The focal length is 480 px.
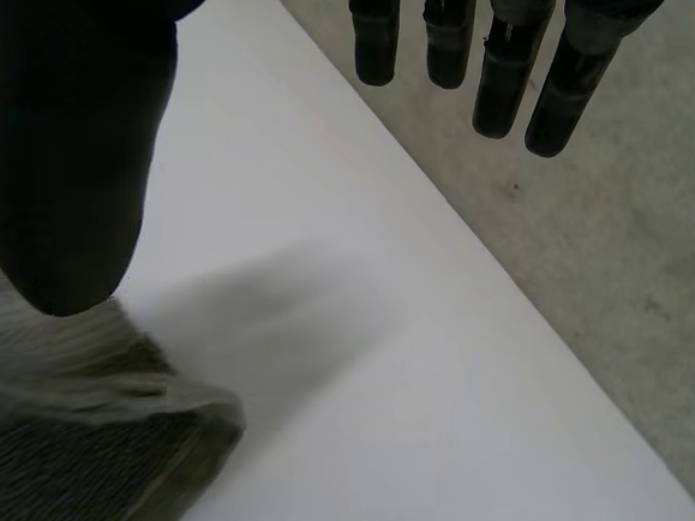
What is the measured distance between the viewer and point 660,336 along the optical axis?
1.739ft

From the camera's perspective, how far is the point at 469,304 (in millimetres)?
483

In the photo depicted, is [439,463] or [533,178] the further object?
[533,178]

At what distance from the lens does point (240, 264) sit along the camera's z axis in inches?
12.28

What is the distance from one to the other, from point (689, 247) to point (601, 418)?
0.681ft

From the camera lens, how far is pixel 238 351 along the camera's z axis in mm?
269

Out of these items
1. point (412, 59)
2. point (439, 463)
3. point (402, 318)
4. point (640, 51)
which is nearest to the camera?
point (439, 463)

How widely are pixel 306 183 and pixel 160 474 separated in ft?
0.896

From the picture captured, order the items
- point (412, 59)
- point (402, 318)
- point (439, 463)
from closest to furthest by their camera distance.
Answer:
point (439, 463)
point (402, 318)
point (412, 59)

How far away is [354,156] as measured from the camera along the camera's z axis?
0.517m

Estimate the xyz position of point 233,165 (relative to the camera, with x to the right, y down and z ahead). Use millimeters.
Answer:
(-89, -74, 369)

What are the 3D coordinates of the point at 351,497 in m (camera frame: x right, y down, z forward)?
(0.002, 0.126, 0.251)

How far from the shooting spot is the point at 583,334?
57.4 centimetres

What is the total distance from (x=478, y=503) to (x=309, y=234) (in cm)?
22.4

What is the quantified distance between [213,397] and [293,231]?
15.9 cm

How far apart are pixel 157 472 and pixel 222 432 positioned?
3.6 cm

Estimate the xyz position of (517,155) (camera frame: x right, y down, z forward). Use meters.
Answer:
(0.207, -0.127, 0.568)

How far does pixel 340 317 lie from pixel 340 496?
4.85 inches

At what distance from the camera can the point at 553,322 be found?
0.588 meters

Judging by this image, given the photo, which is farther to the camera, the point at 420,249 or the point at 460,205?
the point at 460,205

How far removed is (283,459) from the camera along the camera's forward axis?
242mm

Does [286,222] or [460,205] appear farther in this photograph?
[460,205]

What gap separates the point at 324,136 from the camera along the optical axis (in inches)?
19.73
